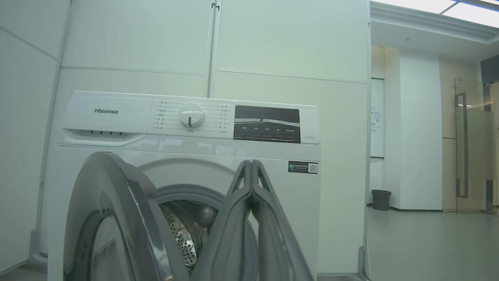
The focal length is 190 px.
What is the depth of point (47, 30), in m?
0.872
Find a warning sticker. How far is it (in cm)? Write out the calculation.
Position in the image: (297, 167)
Opposite edges: (288, 166), (317, 168)
Apparent size = √((317 − 288)² + (168 − 166)²) = 29 px
Physical size ≈ 6.5 cm
Distance = focal length × physical size / apparent size = 190 × 6.5 / 29 = 42.6 cm
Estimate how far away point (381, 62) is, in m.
3.284
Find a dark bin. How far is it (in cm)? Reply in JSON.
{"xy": [380, 194], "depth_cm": 315.8}
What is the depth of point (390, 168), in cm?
311.6
